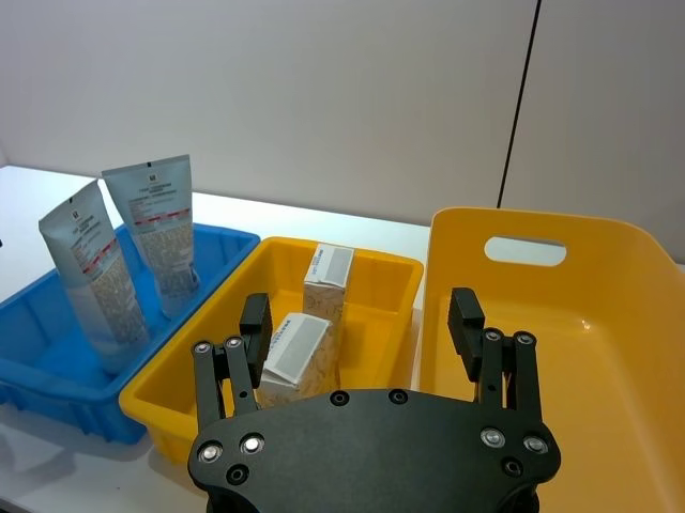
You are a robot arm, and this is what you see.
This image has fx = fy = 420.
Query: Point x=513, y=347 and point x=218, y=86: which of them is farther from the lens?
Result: Point x=218, y=86.
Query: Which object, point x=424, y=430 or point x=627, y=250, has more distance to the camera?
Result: Point x=627, y=250.
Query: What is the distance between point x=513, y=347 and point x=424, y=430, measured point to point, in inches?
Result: 2.3 inches.
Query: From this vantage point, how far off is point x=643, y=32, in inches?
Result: 16.3 inches.
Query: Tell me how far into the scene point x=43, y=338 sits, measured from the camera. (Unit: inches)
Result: 16.2 inches.
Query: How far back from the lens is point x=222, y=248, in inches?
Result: 19.3 inches.
